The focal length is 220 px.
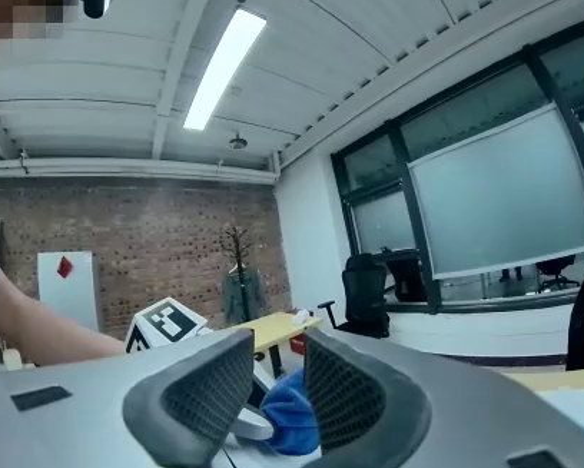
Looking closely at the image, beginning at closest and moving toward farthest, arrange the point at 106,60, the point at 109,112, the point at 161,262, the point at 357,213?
the point at 106,60, the point at 109,112, the point at 161,262, the point at 357,213

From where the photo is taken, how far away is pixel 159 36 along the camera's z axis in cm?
108.1

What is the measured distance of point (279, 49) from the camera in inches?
58.54

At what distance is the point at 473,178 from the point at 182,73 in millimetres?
2906

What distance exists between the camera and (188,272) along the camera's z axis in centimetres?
267.3

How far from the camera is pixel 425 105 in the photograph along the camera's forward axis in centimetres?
201.7

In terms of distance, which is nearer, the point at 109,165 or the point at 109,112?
the point at 109,112

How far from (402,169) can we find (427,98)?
858mm

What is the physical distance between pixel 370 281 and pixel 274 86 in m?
2.245

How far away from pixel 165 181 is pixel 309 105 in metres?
2.158

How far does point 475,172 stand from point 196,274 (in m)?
3.440

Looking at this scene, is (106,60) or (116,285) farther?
(116,285)

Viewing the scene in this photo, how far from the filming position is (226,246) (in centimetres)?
306.5

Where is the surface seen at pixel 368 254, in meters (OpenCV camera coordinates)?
(0.817, 0.217, 2.259)

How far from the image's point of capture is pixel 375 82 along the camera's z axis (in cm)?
198.9

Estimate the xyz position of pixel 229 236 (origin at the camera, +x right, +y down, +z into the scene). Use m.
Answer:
(-0.918, 0.046, 3.116)

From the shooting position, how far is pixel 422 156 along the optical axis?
221.5cm

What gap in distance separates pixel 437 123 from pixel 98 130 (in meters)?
3.864

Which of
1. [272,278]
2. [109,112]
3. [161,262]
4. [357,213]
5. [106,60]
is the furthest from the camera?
[272,278]

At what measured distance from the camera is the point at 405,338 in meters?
2.088

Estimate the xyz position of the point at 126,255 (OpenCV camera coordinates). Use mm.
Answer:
(-2011, 283, 2240)

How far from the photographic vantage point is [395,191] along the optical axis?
2.445m
